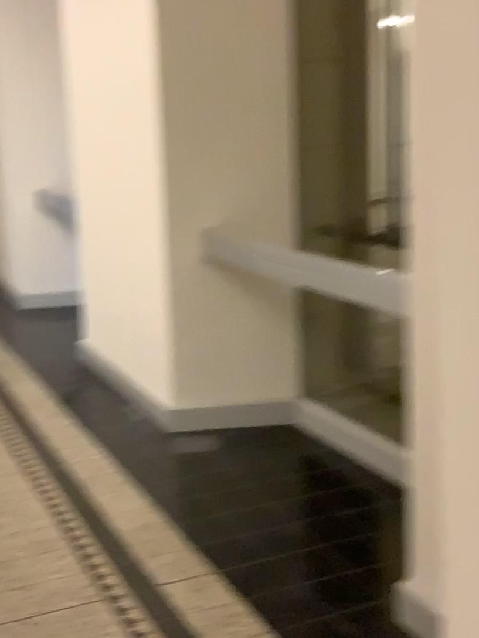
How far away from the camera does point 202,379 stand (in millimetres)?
4510

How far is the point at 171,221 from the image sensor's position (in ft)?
14.1

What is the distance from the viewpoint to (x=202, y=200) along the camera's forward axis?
430 cm

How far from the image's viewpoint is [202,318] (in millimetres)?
4425

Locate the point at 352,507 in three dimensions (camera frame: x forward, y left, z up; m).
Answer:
(3.53, -0.41, -0.70)

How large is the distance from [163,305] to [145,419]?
1.99ft

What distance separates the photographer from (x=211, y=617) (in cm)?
281

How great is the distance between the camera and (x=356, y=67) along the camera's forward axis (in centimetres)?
432

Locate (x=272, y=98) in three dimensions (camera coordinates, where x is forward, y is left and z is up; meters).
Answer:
(4.25, -0.15, 1.00)

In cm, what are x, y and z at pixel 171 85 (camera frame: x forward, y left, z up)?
(417, 30, 104)

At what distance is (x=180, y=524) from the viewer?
345 centimetres

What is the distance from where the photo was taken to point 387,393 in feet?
14.8

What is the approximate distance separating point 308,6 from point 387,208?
984 millimetres

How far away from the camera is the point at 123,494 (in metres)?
3.73
